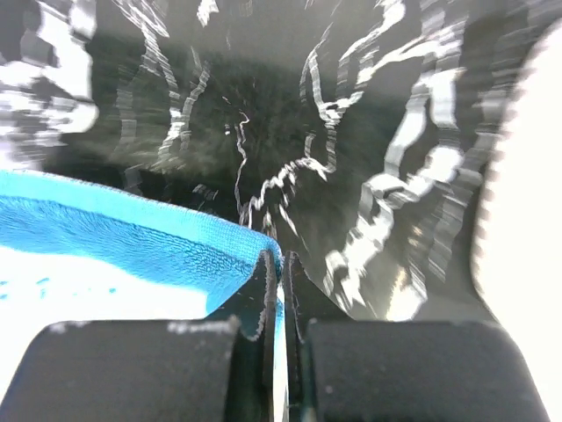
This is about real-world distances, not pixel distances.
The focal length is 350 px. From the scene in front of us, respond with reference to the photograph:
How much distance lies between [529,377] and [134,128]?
0.218 meters

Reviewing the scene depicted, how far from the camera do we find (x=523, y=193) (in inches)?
7.99

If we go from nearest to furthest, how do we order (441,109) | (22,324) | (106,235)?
1. (106,235)
2. (441,109)
3. (22,324)

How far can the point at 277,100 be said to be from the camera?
0.202 m

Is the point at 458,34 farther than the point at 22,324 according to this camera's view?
No

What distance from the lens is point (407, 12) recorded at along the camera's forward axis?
0.192 metres

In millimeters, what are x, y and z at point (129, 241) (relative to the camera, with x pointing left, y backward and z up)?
(82, -180, -14)

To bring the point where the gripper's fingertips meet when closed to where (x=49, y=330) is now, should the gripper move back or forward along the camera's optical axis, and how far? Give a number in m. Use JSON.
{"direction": "back", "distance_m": 0.115}

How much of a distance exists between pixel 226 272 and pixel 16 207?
4.74 inches

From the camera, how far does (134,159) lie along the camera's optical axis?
20.9 centimetres

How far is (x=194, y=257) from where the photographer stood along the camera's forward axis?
6.88 inches

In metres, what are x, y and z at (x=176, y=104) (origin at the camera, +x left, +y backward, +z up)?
(0.064, -0.202, 0.065)

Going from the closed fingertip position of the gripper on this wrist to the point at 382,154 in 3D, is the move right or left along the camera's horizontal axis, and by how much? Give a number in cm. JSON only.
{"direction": "right", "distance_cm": 6.1}

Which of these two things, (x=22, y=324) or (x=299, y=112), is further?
(x=22, y=324)

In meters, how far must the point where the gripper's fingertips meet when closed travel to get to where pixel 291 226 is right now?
0.070

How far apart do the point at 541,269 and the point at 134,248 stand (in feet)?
0.796

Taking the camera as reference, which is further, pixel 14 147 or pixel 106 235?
pixel 14 147

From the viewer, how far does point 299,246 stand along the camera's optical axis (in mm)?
220

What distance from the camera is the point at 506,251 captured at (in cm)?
20.9

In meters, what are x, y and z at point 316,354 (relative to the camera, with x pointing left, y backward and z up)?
(-0.003, -0.033, -0.013)

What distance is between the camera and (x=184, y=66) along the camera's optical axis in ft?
0.650

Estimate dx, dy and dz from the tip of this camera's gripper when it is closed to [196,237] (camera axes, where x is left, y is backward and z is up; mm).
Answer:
(41, -18, 8)

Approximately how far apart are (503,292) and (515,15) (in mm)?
164

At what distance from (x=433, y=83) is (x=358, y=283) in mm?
130

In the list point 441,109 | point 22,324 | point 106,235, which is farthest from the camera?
point 22,324

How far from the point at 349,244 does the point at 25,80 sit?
21.8 cm

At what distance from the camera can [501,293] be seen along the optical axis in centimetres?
21.6
